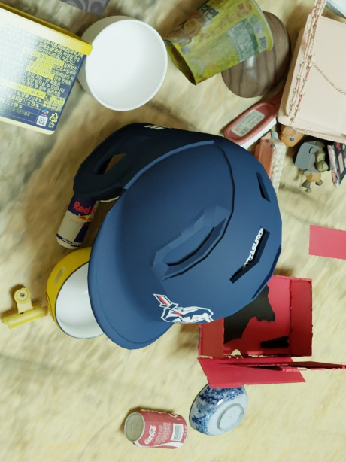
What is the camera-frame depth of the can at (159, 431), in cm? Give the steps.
Edges: (123, 425), (187, 432)
Real size across the line of sight ~ 10.1 cm
Apparent size = sqrt((187 - 123)**2 + (432 - 425)**2) = 64 px
Focal length ~ 690 px
Depth = focal length * real size / apparent size = 690 * 10.1 / 64 = 108.9 cm
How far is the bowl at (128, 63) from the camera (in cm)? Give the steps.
Edges: (121, 16), (121, 111)
Real size across the line of sight ~ 10.9 cm
Apparent size = 111 - 16 = 95 px
Depth = focal length * real size / apparent size = 690 * 10.9 / 95 = 79.2 cm
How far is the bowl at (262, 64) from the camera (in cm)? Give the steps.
Edges: (283, 23), (234, 94)
Real size across the line of sight ~ 11.7 cm
Apparent size = sqrt((283 - 234)**2 + (94 - 23)**2) = 86 px
Depth = focal length * real size / apparent size = 690 * 11.7 / 86 = 93.9 cm
